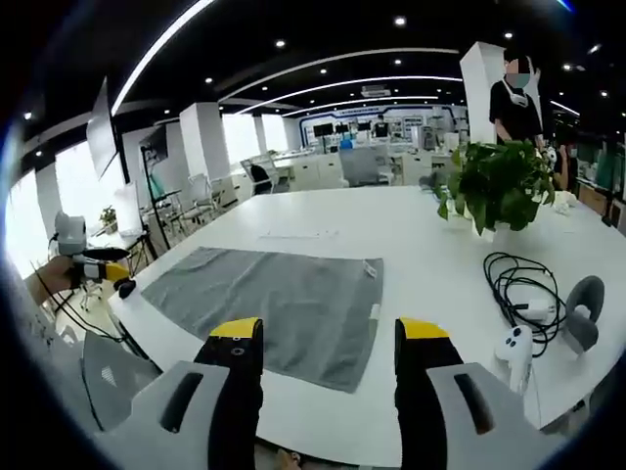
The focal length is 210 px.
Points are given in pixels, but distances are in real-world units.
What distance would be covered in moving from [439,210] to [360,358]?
0.503m

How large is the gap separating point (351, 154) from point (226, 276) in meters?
2.338

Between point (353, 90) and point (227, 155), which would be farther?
point (353, 90)

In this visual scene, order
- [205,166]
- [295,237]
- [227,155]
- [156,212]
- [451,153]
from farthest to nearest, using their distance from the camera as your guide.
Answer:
[227,155] → [205,166] → [451,153] → [156,212] → [295,237]

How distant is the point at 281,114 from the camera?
5867 mm

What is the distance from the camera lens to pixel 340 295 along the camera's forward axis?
417mm

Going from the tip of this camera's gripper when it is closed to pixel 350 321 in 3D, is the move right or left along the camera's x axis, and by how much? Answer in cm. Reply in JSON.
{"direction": "right", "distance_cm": 3.8}

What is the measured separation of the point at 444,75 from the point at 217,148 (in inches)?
235.58

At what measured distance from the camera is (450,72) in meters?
3.293

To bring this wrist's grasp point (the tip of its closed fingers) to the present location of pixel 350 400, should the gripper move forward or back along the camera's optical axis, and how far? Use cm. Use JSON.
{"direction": "forward", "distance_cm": 8.2}

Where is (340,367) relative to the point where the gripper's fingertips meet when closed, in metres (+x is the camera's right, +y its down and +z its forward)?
(0.015, 0.158, 0.136)

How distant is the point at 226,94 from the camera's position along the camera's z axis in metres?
3.840

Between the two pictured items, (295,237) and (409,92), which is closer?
(295,237)

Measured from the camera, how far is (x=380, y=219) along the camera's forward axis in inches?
28.79

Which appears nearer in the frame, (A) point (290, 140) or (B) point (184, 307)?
(B) point (184, 307)

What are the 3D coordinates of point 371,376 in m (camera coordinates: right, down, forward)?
(0.070, 0.217, 0.241)

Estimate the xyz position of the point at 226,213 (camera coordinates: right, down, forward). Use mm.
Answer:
(-574, -84, 1128)

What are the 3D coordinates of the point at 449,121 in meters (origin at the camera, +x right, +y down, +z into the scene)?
(4.021, -3.400, 5.097)

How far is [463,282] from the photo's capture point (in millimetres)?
371

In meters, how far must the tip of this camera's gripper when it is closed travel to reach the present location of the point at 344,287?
0.319

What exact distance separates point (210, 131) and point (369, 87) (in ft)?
15.543

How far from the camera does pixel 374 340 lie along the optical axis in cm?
30.1

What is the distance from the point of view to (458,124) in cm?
499.5

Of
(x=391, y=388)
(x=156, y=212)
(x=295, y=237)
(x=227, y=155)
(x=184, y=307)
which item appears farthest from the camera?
(x=227, y=155)

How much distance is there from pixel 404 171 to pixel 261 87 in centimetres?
427.8

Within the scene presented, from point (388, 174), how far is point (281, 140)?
4833 millimetres

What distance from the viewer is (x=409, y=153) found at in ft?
8.111
